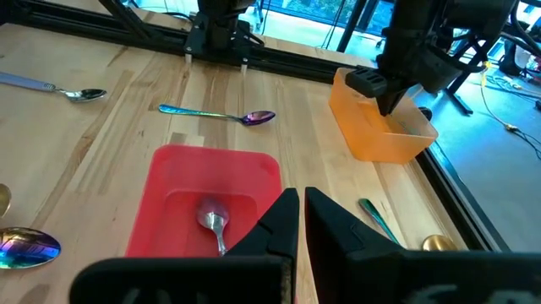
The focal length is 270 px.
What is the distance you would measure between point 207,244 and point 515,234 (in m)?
2.15

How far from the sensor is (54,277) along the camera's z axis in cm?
23.0

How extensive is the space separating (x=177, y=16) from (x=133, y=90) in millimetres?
319

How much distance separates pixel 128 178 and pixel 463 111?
10.706ft

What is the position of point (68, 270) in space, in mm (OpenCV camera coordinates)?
(-181, 103, 236)

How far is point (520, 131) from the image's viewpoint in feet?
9.01

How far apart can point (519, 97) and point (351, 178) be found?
4.29 meters

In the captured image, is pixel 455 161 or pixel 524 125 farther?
pixel 524 125

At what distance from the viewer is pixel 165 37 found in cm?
53.0

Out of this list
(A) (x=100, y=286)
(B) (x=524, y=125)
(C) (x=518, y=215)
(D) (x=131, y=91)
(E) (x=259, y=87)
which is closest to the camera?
(A) (x=100, y=286)

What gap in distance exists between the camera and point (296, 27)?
3020 mm

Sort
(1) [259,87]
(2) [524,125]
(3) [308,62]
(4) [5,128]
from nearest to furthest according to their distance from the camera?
1. (4) [5,128]
2. (1) [259,87]
3. (3) [308,62]
4. (2) [524,125]

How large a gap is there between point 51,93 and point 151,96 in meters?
0.13

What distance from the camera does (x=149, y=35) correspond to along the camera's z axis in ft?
1.69

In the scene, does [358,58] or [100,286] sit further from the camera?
[358,58]

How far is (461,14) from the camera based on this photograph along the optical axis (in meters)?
0.33

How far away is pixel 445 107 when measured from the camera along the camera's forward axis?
274.3cm

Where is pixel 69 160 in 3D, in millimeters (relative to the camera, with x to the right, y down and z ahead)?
(-236, 9, 311)

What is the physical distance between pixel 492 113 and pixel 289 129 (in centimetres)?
333.8

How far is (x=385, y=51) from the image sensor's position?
40.5cm

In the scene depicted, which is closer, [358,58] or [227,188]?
[227,188]

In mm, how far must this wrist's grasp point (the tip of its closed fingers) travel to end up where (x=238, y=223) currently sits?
216

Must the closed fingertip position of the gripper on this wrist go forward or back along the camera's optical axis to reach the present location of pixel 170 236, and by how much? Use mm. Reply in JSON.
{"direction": "forward", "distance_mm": 170}

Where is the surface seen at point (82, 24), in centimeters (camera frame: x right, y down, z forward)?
(-35.3, -23.4, 49.6)

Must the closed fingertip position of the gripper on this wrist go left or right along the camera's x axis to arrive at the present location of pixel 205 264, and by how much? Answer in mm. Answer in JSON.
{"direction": "left", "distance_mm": 19}

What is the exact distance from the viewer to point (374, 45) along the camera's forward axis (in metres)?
3.44

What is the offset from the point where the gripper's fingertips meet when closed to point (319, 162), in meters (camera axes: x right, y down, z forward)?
(0.056, -0.004, 0.306)
